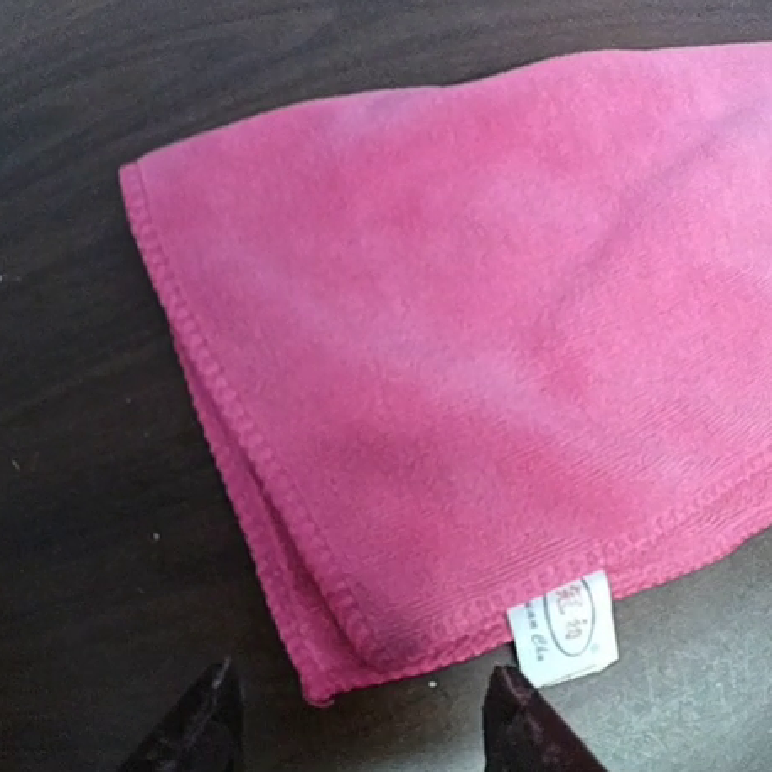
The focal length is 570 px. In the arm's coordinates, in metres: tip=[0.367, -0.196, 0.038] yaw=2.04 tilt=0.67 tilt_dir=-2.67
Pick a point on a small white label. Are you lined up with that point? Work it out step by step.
Small white label: pixel (565, 629)
Spot straight below the gripper: (362, 664)
Error right in the picture ≈ 0.049 m
Error up in the picture ≈ 0.006 m
Picture right, in the arm's axes = (cos(yaw), sin(yaw)) = (cos(2.04), sin(2.04)) = (-0.452, 0.892)
Picture up, in the arm's axes = (-sin(yaw), cos(yaw)) = (-0.892, -0.452)
Move = error right · picture right + error up · picture up = 0.049 · (-0.452, 0.892) + 0.006 · (-0.892, -0.452) = (-0.028, 0.041) m
Target = tip + move = (0.367, -0.196) + (-0.028, 0.041) = (0.339, -0.155) m
Length of the move = √((-0.028)² + 0.041²) = 0.050 m
Lined up (within 0.02 m)? 0.050 ≥ 0.02, so no
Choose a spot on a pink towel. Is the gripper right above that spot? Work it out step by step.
Pink towel: pixel (528, 329)
Spot straight below the gripper: (362, 664)
Error right in the picture ≈ 0.040 m
Error up in the picture ≈ 0.078 m
Picture right, in the arm's axes = (cos(yaw), sin(yaw)) = (cos(2.04), sin(2.04)) = (-0.452, 0.892)
Picture up, in the arm's axes = (-sin(yaw), cos(yaw)) = (-0.892, -0.452)
Move = error right · picture right + error up · picture up = 0.040 · (-0.452, 0.892) + 0.078 · (-0.892, -0.452) = (-0.088, 0.000) m
Target = tip + move = (0.367, -0.196) + (-0.088, 0.000) = (0.279, -0.196) m
Length of the move = √((-0.088)² + 0.000²) = 0.088 m
Lined up (within 0.02 m)? 0.088 ≥ 0.02, so no
